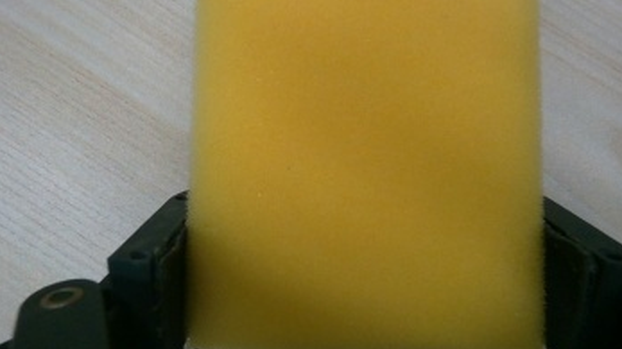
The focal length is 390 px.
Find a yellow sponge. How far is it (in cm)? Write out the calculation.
Position in the image: (366, 213)
Opposite edges: (192, 163), (538, 163)
Size in the image = 538 - 192 = 346 px
Actual size ≈ 6.8 cm
Depth = focal length * actual size / size in the image = 390 * 6.8 / 346 = 7.7 cm
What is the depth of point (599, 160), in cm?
11.0
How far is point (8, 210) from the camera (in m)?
0.109
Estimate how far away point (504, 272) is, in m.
0.074
